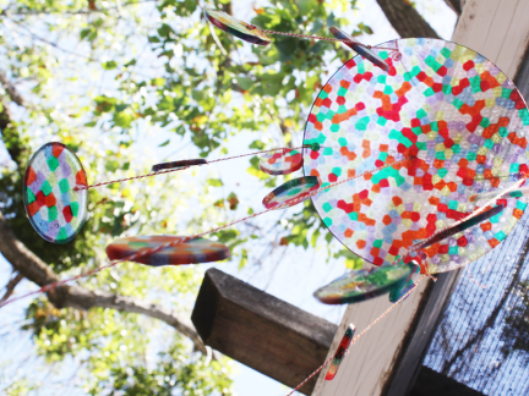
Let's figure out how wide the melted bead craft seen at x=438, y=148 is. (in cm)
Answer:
24.5
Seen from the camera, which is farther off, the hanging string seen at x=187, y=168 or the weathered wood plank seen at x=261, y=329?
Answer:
weathered wood plank
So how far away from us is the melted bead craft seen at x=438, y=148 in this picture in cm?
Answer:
71.2
